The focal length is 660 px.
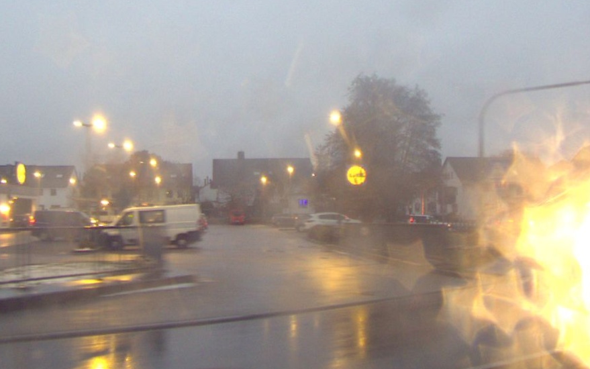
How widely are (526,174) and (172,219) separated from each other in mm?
16998

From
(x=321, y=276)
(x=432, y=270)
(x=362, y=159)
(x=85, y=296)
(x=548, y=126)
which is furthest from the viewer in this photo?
(x=362, y=159)

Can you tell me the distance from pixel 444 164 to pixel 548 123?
3.53 meters

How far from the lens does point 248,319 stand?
10258mm

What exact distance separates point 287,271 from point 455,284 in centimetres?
382

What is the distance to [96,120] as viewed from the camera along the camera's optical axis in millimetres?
32762

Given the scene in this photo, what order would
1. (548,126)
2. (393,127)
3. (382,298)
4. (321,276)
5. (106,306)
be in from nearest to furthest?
(106,306) → (382,298) → (321,276) → (548,126) → (393,127)

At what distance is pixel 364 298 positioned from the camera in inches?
483

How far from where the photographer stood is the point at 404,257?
19.3 metres

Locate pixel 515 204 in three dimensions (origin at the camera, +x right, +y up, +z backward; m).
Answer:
(7.50, -0.70, -24.38)

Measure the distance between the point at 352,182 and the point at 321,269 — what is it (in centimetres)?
2553

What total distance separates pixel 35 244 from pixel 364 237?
60.1 ft

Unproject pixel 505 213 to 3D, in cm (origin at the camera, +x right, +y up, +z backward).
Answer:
(719, -101, -2443)

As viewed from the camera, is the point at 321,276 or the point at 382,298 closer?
the point at 382,298

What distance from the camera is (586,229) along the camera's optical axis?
44.8 m

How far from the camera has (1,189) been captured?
5362cm

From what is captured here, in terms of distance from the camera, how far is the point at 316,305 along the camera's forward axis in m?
11.4

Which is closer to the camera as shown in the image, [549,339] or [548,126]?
[549,339]

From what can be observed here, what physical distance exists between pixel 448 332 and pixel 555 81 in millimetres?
18082

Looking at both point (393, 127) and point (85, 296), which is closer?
point (85, 296)

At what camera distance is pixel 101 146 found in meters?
35.4

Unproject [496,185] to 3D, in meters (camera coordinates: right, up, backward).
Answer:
(6.91, -0.06, -24.58)

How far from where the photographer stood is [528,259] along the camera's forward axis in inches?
935
